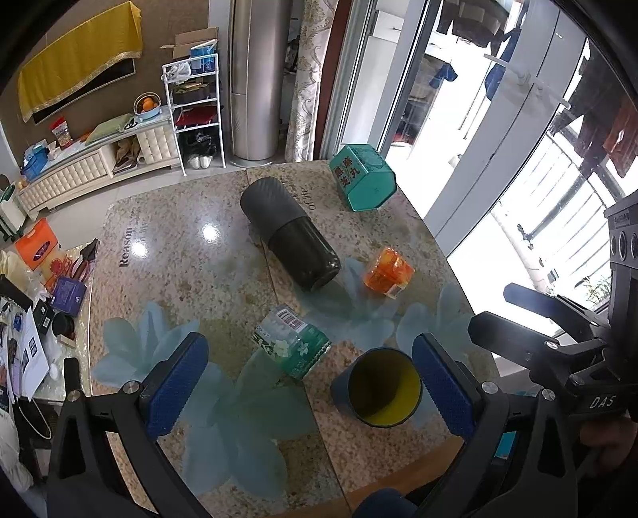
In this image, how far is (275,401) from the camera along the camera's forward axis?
0.884 feet

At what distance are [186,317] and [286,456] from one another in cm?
23.0

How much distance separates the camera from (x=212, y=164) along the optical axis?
157.2cm

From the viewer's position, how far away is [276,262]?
0.37 meters

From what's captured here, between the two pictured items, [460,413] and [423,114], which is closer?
[460,413]

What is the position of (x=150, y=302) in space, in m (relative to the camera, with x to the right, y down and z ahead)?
(-0.245, 0.056, 0.307)

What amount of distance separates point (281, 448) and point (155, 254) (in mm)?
349

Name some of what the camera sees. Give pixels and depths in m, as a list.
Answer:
- teal hexagonal tin [363, 177]: 0.377 m
- granite table [179, 255]: 0.354 m
- black cylinder [291, 235]: 0.318 m
- green-labelled bottle [293, 342]: 0.251 m
- dark blue cup [377, 388]: 0.277 m
- orange jar [388, 273]: 0.320 m

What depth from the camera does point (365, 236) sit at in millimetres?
424

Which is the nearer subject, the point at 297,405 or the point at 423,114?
the point at 297,405

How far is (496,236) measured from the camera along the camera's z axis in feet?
5.71

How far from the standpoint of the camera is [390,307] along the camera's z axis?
14.16 inches

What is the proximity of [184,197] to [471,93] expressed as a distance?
8.033 ft

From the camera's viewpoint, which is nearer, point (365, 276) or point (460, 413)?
point (460, 413)

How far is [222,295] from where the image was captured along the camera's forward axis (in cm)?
33.3

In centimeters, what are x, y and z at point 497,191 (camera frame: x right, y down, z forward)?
(52.7, -20.9, 53.1)

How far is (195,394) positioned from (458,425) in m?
0.30

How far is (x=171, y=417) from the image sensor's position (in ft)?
0.21
